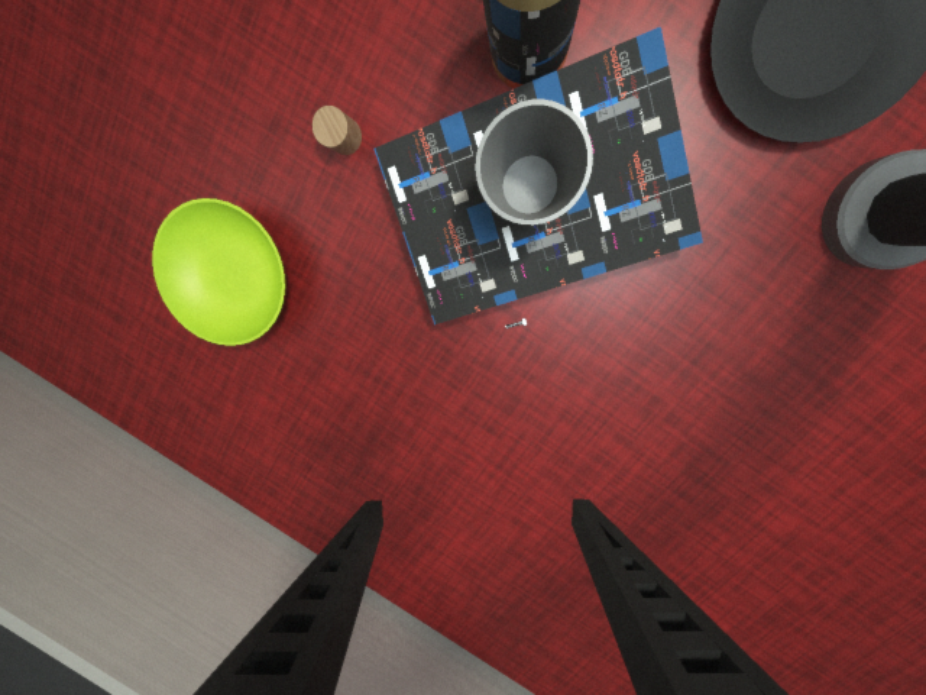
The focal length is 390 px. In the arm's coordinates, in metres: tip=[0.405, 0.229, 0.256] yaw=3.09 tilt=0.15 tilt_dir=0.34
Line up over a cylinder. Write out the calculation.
Cylinder: at (336, 131)
Spot straight below the gripper: (508, 322)
Offset right in the image ~ -0.152 m
Offset up in the image ~ 0.173 m
Image right, in the arm's axes = (cos(yaw), sin(yaw)) = (cos(3.09), sin(3.09)) = (-0.999, 0.052)
Image up, in the arm's axes = (-sin(yaw), cos(yaw)) = (-0.052, -0.999)
Move = offset right * image right + offset up * image up = -0.152 * (-0.999, 0.052) + 0.173 * (-0.052, -0.999) = (0.143, -0.181) m
New position = tip + move = (0.405, 0.229) + (0.143, -0.181) = (0.548, 0.048) m
Length of the move = sqrt(0.143**2 + (-0.181)**2) = 0.231 m
Lined up already (within 0.02 m)? 0.231 >= 0.02, so no
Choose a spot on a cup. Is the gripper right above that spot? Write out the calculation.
Cup: at (534, 161)
Spot straight below the gripper: (508, 322)
Offset right in the image ~ 0.020 m
Offset up in the image ~ 0.140 m
Image right, in the arm's axes = (cos(yaw), sin(yaw)) = (cos(3.09), sin(3.09)) = (-0.999, 0.052)
Image up, in the arm's axes = (-sin(yaw), cos(yaw)) = (-0.052, -0.999)
Move = offset right * image right + offset up * image up = 0.020 * (-0.999, 0.052) + 0.140 * (-0.052, -0.999) = (-0.027, -0.139) m
New position = tip + move = (0.405, 0.229) + (-0.027, -0.139) = (0.378, 0.090) m
Length of the move = sqrt((-0.027)**2 + (-0.139)**2) = 0.142 m
Lined up (within 0.02 m)? 0.142 >= 0.02, so no
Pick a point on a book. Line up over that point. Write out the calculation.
Book: at (576, 245)
Spot straight below the gripper: (508, 322)
Offset right in the image ~ 0.057 m
Offset up in the image ~ 0.073 m
Image right, in the arm's axes = (cos(yaw), sin(yaw)) = (cos(3.09), sin(3.09)) = (-0.999, 0.052)
Image up, in the arm's axes = (-sin(yaw), cos(yaw)) = (-0.052, -0.999)
Move = offset right * image right + offset up * image up = 0.057 * (-0.999, 0.052) + 0.073 * (-0.052, -0.999) = (-0.061, -0.070) m
New position = tip + move = (0.405, 0.229) + (-0.061, -0.070) = (0.344, 0.159) m
Length of the move = sqrt((-0.061)**2 + (-0.070)**2) = 0.093 m
Lined up already (within 0.02 m)? 0.093 >= 0.02, so no
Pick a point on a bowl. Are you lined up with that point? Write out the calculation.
Bowl: at (219, 271)
Spot straight below the gripper: (508, 322)
Offset right in the image ~ -0.312 m
Offset up in the image ~ 0.052 m
Image right, in the arm's axes = (cos(yaw), sin(yaw)) = (cos(3.09), sin(3.09)) = (-0.999, 0.052)
Image up, in the arm's axes = (-sin(yaw), cos(yaw)) = (-0.052, -0.999)
Move = offset right * image right + offset up * image up = -0.312 * (-0.999, 0.052) + 0.052 * (-0.052, -0.999) = (0.309, -0.068) m
New position = tip + move = (0.405, 0.229) + (0.309, -0.068) = (0.714, 0.161) m
Length of the move = sqrt(0.309**2 + (-0.068)**2) = 0.316 m
Lined up (within 0.02 m)? 0.316 >= 0.02, so no
